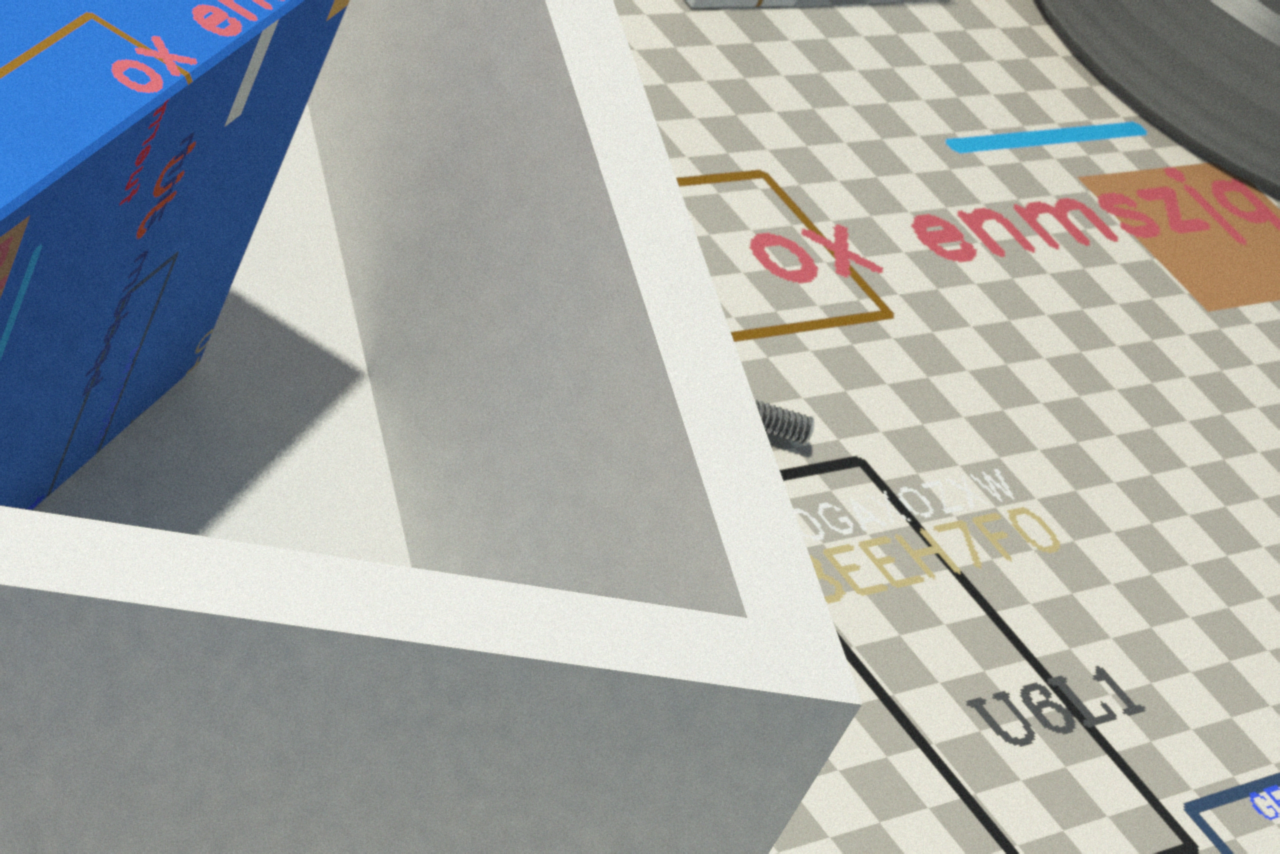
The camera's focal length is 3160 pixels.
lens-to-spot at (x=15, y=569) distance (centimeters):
31.1
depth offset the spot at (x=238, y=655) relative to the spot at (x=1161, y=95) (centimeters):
-32.7
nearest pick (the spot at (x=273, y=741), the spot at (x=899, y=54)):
spot at (x=273, y=741)
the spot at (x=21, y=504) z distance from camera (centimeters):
42.0
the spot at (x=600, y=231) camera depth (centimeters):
40.7
